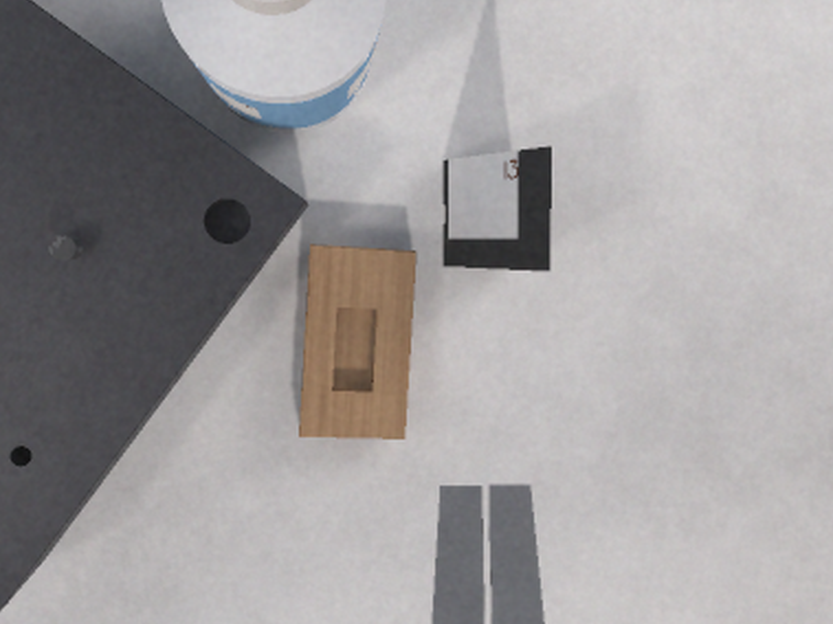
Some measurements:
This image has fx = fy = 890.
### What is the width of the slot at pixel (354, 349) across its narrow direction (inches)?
0.6

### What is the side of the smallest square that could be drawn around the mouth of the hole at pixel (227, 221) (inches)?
0.6

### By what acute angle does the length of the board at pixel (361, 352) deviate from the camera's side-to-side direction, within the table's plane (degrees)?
87

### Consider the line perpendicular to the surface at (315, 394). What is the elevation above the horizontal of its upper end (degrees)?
90

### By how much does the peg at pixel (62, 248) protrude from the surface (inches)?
0.4

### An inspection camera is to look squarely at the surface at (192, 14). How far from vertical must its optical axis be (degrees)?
54

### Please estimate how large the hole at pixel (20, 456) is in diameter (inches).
0.3

